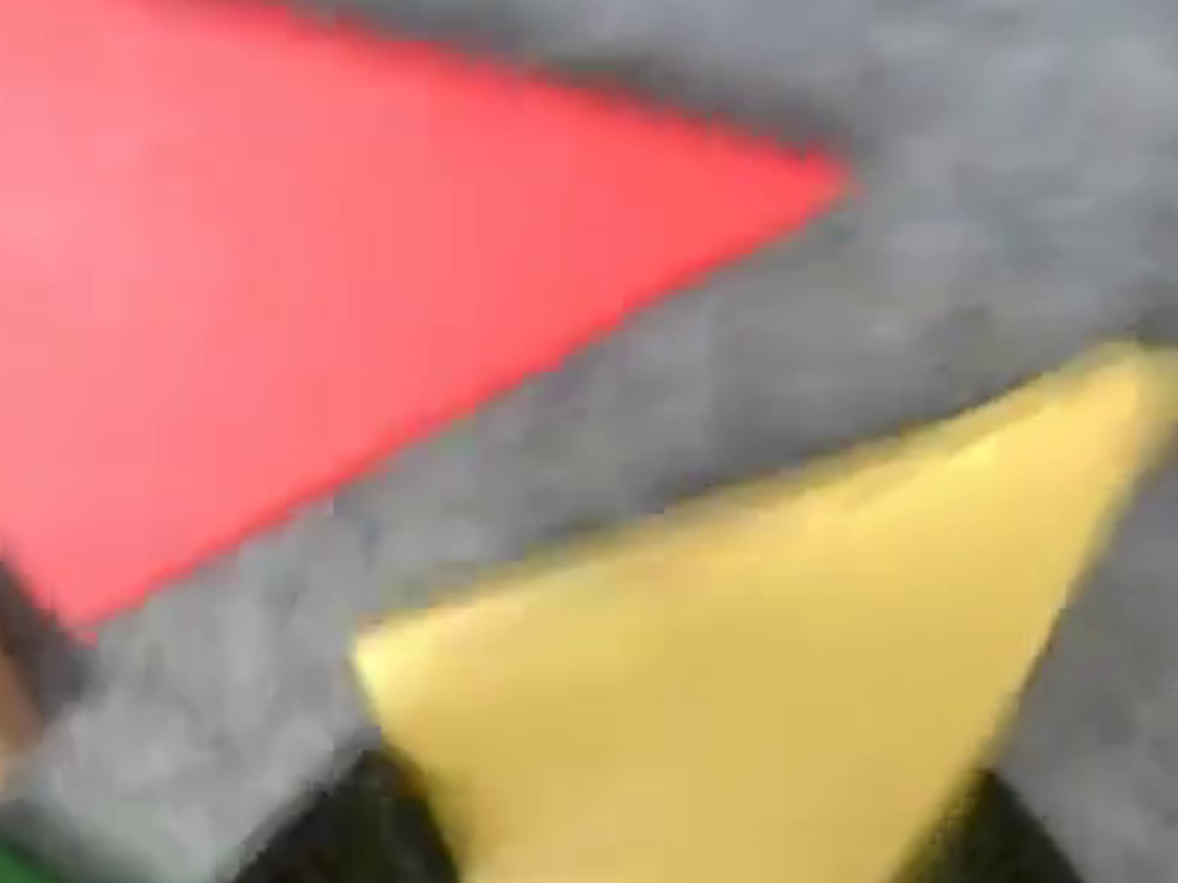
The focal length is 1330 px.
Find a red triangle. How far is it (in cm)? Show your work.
Position in the image: (155, 249)
Endpoints: (112, 608), (284, 9)
Span in pixels = √((284 - 112)² + (608 - 9)²) = 623 px
True span ≈ 4.9 cm
Depth = focal length · true span / span in pixels = 1330 · 4.9 / 623 = 10.5 cm
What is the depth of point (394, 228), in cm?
9.5
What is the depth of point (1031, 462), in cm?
10.2
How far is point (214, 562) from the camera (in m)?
0.12
